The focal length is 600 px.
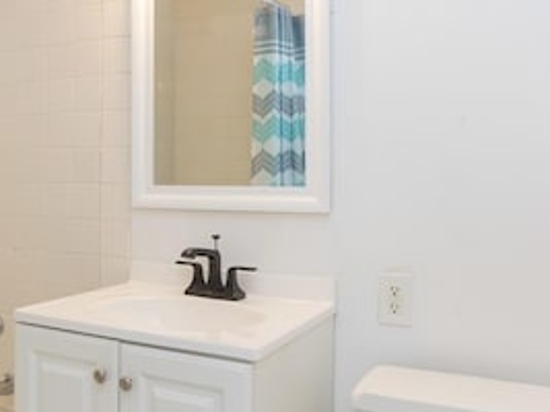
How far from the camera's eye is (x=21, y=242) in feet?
6.52

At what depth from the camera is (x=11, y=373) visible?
2.01 meters

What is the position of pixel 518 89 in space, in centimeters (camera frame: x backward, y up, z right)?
(-137, 26, 53)

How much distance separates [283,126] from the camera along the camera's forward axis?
1.58 metres

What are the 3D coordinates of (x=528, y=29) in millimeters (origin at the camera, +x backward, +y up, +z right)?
(-1356, 390, 552)

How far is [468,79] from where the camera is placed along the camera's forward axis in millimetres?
1405

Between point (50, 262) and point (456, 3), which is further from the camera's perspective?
point (50, 262)

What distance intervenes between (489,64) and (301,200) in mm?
538

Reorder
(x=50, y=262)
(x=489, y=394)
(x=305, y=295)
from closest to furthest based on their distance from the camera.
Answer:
(x=489, y=394)
(x=305, y=295)
(x=50, y=262)

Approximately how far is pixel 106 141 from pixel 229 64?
1.56ft

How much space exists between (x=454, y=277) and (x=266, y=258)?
0.47 metres

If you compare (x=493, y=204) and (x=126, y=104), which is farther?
(x=126, y=104)

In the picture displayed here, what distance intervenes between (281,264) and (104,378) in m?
0.53

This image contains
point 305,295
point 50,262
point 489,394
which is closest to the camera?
point 489,394

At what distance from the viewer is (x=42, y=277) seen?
1.96 metres

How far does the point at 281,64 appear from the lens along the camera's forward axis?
61.8 inches

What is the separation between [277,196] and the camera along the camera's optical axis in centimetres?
158

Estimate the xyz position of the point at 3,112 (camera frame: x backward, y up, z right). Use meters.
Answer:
(-2.00, 0.32, -0.94)

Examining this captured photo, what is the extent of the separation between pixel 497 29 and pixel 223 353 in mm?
928

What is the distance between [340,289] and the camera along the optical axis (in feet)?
5.05

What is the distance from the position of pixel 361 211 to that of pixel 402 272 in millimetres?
175

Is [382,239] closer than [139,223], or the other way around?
[382,239]

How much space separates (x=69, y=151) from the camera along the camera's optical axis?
1.88m
